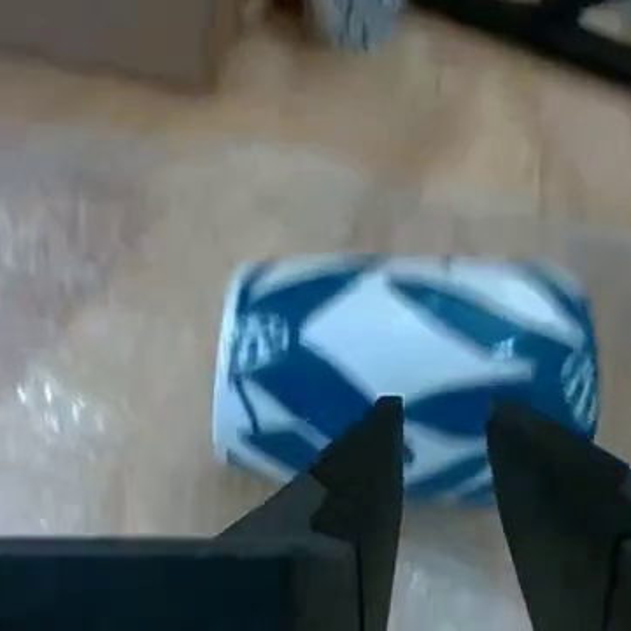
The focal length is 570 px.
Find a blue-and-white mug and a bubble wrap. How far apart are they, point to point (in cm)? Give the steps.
Blue-and-white mug: pixel (451, 332), depth: about 15.0 cm
Bubble wrap: pixel (37, 246), depth: about 23.6 cm
Gap in the image plane: about 16.8 cm
Depth gap = 23.6 - 15.0 = 8.6 cm
Distance = sqrt(gap in the image plane^2 + depth gap^2) = sqrt(16.8^2 + 8.6^2) = 18.9 cm
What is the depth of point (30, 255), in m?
0.232
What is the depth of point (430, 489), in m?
0.157
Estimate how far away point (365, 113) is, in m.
0.366
